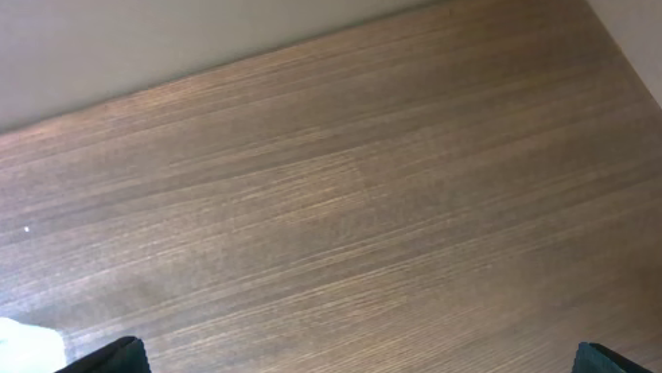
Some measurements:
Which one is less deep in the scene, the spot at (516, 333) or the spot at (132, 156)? the spot at (516, 333)
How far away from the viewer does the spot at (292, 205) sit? 40.4 centimeters
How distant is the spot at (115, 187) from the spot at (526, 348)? 39.3 centimeters
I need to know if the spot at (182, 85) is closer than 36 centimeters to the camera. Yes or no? no
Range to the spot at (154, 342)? 36.4 centimeters
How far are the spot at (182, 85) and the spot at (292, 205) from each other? 17.4 centimeters
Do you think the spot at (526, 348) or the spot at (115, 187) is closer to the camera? the spot at (526, 348)
